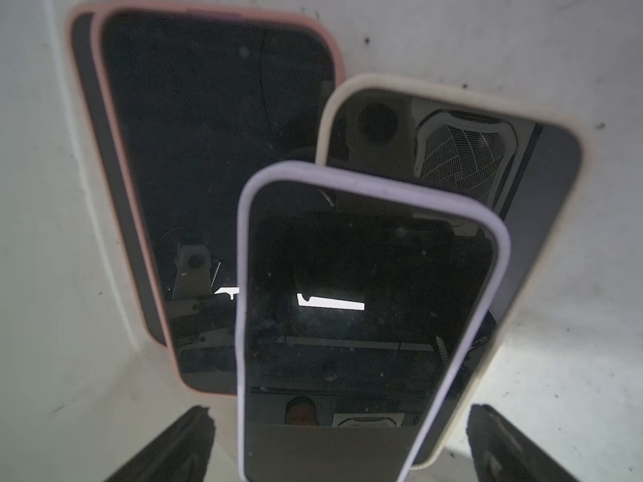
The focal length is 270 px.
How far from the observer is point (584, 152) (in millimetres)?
74

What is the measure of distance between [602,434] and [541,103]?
0.127 m

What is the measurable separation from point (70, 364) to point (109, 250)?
0.053 meters

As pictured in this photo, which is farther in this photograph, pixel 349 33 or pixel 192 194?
pixel 192 194

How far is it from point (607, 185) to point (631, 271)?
0.029 metres

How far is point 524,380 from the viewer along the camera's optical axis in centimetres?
10.5

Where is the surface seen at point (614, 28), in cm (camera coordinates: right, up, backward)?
(7.3, 5.0, -6.4)

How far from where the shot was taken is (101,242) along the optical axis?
137 millimetres

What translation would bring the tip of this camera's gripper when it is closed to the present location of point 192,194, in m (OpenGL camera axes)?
(-0.054, 0.069, -0.009)

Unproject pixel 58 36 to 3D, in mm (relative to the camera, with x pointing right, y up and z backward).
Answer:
(-85, 62, -98)

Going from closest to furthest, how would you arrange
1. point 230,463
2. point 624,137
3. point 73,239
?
point 624,137 → point 73,239 → point 230,463

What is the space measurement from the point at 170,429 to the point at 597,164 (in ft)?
0.471

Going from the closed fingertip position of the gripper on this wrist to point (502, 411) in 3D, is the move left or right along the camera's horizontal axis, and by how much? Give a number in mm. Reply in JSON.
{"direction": "right", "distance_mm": 74}

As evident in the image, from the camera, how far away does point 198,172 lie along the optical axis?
0.318ft

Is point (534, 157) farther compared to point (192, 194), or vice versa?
point (192, 194)

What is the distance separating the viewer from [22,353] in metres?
0.120

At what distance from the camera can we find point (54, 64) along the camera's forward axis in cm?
10.3

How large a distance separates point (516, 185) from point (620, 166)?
2.7 cm

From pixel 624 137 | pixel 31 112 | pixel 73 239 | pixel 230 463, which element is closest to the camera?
pixel 624 137

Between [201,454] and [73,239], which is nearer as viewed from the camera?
[201,454]

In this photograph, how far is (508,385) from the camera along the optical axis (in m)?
0.108

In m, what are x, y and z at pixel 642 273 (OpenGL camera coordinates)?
(0.103, -0.010, -0.078)

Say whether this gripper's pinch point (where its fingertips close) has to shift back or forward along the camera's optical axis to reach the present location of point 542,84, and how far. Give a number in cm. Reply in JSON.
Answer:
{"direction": "back", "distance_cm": 2.1}

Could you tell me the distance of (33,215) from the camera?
0.110 metres

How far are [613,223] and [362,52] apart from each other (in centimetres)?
9.1

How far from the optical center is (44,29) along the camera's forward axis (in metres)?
0.097

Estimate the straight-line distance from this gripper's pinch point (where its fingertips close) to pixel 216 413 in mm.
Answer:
105
